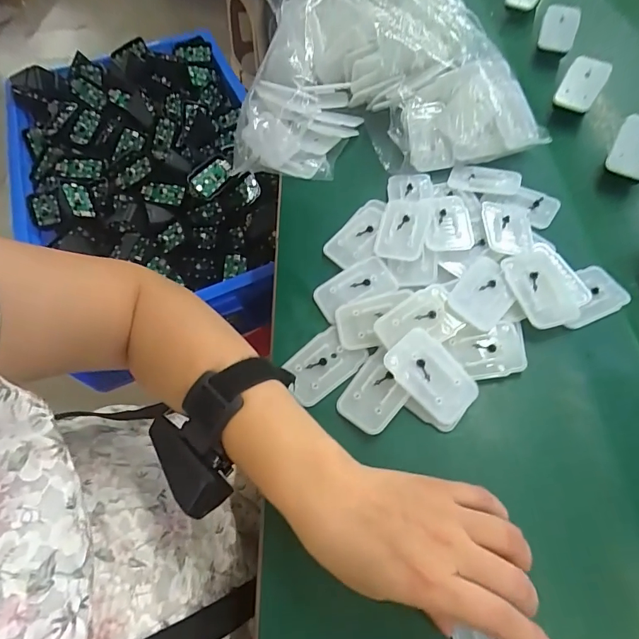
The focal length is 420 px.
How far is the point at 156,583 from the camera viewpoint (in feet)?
0.932

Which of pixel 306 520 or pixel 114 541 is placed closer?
pixel 306 520

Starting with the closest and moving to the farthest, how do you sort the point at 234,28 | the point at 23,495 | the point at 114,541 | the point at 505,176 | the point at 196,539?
the point at 23,495 < the point at 114,541 < the point at 196,539 < the point at 505,176 < the point at 234,28

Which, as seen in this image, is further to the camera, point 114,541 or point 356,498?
point 114,541

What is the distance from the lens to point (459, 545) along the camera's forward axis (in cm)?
21.8

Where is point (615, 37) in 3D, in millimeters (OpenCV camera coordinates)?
(550, -522, 757)

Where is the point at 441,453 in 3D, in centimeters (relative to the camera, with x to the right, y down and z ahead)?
(9.0, 9.8, 30.2)

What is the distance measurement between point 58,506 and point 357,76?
482 millimetres

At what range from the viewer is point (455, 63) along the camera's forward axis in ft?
1.325

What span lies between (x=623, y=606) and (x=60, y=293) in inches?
15.72

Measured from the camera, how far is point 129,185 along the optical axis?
622 mm

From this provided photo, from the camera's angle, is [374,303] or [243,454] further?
[374,303]

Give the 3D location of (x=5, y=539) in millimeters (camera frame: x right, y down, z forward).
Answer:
(-142, 100, 192)

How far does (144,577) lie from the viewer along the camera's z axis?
0.281 m

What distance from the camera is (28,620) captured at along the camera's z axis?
0.185 meters

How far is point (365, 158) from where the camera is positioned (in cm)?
44.9

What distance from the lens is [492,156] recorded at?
1.379 ft

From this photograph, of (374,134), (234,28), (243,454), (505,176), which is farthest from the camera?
(234,28)

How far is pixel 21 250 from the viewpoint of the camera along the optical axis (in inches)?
9.79

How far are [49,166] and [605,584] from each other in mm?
816

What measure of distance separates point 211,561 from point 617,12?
104.0 centimetres

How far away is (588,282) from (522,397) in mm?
121
